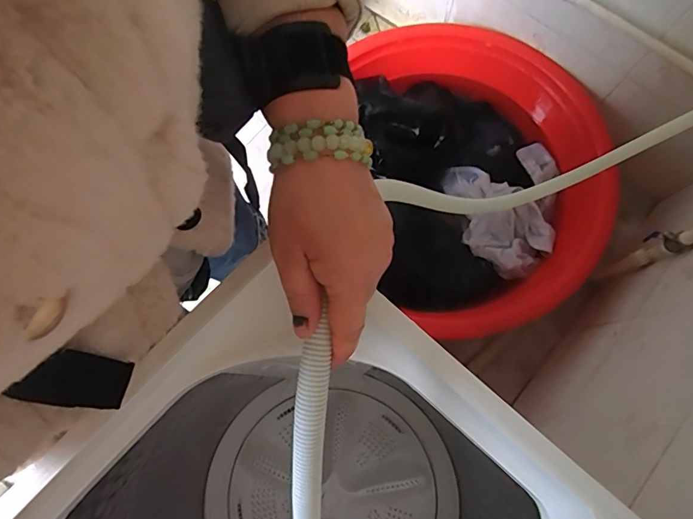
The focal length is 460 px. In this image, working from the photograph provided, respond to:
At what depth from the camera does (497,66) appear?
3.962 feet

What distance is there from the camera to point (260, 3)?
246 millimetres

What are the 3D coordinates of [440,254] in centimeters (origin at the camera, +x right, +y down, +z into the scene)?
(23.9, -1.3, 118.7)

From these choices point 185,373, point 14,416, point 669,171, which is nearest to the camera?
point 14,416

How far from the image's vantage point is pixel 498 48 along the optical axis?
118.7 centimetres

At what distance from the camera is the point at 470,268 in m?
1.151

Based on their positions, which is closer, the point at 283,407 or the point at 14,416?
the point at 14,416

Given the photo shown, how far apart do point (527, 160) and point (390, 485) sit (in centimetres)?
84.5

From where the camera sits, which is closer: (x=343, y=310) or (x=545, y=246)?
(x=343, y=310)

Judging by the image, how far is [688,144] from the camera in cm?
101.9

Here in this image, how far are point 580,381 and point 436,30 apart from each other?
3.002ft

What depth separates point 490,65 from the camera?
3.977ft

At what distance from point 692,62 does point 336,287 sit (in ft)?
3.262

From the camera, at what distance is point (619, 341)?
35.05 inches

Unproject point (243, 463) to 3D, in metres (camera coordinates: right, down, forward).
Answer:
(-0.180, 0.359, 0.810)

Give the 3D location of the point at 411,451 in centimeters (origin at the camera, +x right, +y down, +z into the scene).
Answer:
(11.5, 34.1, 82.1)

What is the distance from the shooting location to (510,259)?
3.610 feet

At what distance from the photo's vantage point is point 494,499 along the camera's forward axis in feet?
1.828

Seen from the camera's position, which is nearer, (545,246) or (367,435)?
(367,435)

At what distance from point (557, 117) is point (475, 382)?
3.379ft

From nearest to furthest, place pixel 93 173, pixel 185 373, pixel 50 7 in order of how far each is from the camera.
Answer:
pixel 50 7 < pixel 93 173 < pixel 185 373

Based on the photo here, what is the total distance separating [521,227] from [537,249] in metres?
0.065

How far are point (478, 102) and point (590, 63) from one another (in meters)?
0.272
